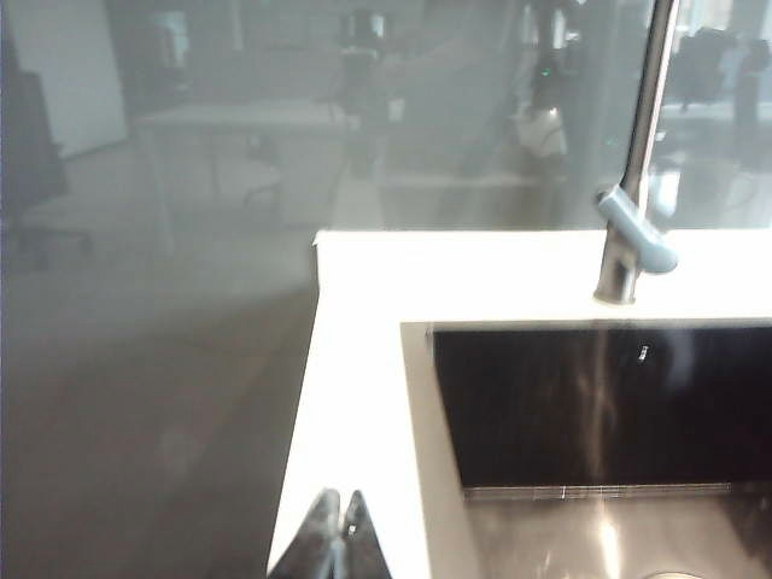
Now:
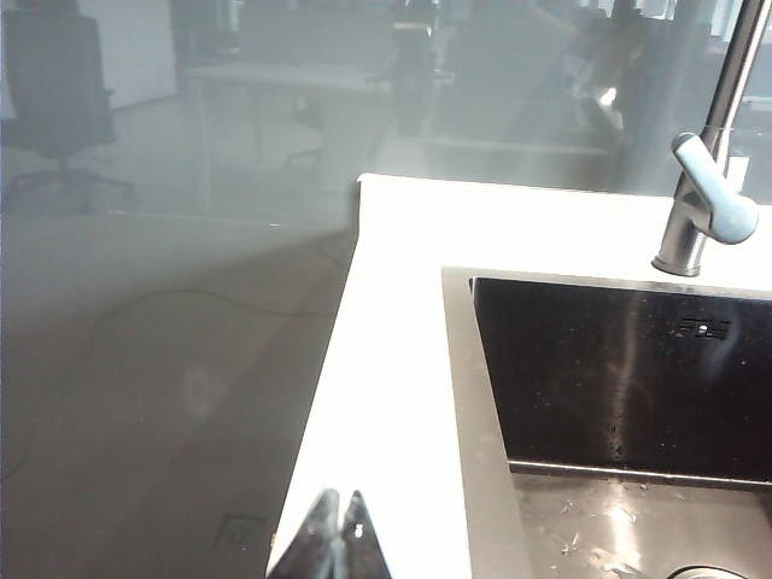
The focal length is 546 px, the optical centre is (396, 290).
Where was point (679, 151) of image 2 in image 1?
[603, 202]
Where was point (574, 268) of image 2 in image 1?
[522, 307]
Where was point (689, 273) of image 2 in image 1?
[626, 303]
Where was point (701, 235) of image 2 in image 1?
[632, 269]
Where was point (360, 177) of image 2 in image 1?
[316, 239]
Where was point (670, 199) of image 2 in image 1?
[603, 231]
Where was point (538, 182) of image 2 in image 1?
[484, 226]
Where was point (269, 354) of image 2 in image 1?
[243, 407]
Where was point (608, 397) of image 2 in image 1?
[563, 426]
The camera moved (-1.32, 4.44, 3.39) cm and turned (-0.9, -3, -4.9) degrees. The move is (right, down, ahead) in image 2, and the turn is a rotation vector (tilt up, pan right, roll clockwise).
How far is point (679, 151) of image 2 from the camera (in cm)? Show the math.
Same point in image 1: (603, 202)
Lens distortion: small
Without the rotation = (603, 202) rotated by (0.9, 3, 4.9) degrees = (644, 211)
Disparity in y = 211 - 151 = 60 px
Pixels from centre = 211 - 290 = -79 px
Depth = (focal length × move down - pixels from centre × move ahead) / disparity = (546 × 4.44 - (-79) × 3.39) / 60 = (2424.24 - (-267.81)) / 60 = 2692.05 / 60 = 44.9 cm
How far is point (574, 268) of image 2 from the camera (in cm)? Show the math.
Same point in image 1: (522, 307)
Lens distortion: small
Without the rotation = (522, 307) rotated by (0.9, 3, 4.9) degrees = (551, 311)
Disparity in y = 311 - 268 = 43 px
Pixels from centre = 311 - 290 = 21 px
Depth = (focal length × move down - pixels from centre × move ahead) / disparity = (546 × 4.44 - 21 × 3.39) / 43 = (2424.24 - 71.19) / 43 = 2353.05 / 43 = 54.7 cm
